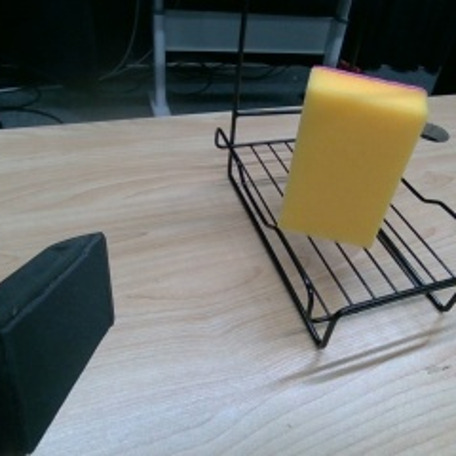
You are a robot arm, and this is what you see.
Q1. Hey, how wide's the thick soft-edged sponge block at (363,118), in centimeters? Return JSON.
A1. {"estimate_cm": 6.7}

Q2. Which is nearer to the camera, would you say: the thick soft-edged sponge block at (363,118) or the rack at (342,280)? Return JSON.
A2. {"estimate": "thick soft-edged sponge block"}

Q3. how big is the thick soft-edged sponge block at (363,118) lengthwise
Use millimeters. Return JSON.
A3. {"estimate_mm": 109}

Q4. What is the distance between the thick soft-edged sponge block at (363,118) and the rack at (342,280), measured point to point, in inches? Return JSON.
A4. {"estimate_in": 5.3}

